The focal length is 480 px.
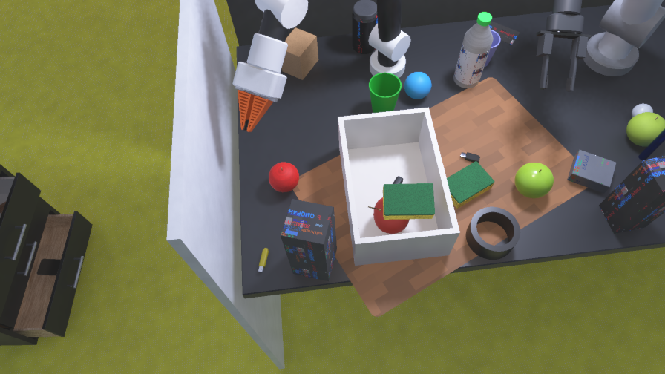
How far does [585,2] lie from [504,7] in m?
0.257

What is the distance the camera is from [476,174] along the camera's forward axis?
107.8cm

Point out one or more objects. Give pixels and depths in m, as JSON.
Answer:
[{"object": "sponge", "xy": [408, 201], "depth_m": 0.947}, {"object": "box", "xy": [591, 171], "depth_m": 1.069}, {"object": "bottle", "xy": [474, 53], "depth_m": 1.127}]

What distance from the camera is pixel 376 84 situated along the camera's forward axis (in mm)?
1172

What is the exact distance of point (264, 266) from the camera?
39.95 inches

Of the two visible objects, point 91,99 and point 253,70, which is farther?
point 91,99

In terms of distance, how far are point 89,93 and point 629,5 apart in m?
2.340

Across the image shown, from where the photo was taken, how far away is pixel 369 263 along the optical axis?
1012mm

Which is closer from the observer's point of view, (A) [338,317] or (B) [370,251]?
(B) [370,251]

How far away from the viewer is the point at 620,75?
122.9cm

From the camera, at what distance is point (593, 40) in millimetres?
1250

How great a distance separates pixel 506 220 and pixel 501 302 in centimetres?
97.2

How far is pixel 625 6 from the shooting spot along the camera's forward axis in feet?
3.569

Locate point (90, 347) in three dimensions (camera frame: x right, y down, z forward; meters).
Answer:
(-0.919, 0.611, 1.840)

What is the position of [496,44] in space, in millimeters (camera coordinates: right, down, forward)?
(414, -359, 1217)

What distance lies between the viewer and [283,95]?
124.5 centimetres

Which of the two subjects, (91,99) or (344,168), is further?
(91,99)

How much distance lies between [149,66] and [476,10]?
1.756m
